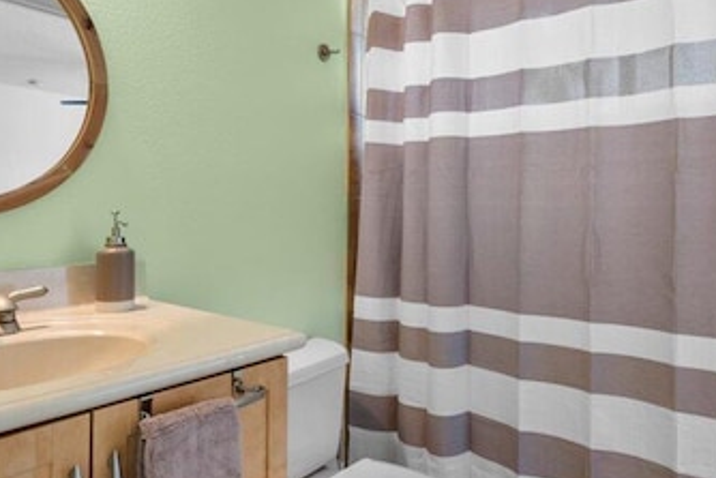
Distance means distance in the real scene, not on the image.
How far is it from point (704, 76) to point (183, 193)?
137cm

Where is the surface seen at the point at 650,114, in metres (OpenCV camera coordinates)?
(0.78, -0.34, 1.47)

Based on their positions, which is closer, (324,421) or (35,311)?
(35,311)

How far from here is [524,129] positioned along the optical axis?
166 centimetres

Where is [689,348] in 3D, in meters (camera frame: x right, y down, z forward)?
(0.83, 0.27, 1.44)

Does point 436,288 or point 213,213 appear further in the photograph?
point 436,288

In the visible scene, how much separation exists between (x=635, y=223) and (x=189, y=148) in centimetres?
123

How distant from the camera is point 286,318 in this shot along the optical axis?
1.77 metres

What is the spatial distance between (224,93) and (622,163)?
1.13m

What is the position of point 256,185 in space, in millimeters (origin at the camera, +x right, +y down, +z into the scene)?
(-313, -169, 1629)

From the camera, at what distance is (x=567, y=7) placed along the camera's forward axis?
1567 millimetres

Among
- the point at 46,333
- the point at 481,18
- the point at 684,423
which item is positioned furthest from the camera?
the point at 481,18

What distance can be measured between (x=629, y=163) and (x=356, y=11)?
42.8 inches

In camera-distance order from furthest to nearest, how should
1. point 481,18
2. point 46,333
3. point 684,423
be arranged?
point 481,18 → point 684,423 → point 46,333

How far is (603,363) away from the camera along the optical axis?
157 cm

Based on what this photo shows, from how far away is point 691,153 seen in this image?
1.41m

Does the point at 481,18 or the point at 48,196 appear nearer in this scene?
the point at 48,196

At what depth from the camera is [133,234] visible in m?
1.33

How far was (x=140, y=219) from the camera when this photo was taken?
52.7 inches

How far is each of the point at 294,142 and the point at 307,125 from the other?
9 centimetres

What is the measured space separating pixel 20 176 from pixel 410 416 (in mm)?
1381

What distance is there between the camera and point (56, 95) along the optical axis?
116 centimetres

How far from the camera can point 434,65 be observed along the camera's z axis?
1780 mm
